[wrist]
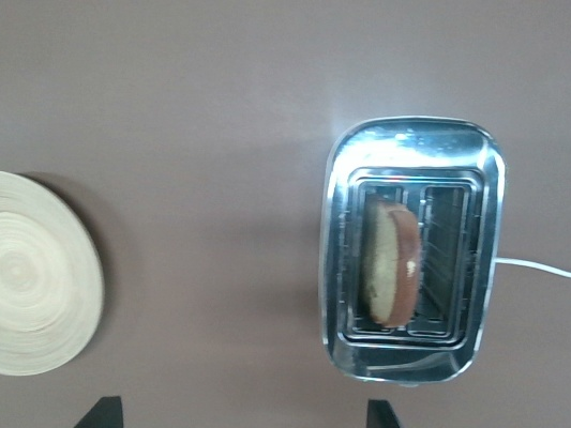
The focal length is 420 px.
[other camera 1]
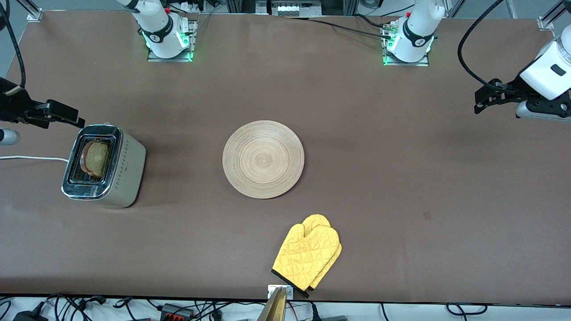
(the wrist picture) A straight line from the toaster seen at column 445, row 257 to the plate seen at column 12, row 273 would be 0.602 m long.
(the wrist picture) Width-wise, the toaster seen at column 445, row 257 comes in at 0.155 m.
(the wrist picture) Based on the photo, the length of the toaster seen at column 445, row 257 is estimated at 0.248 m.
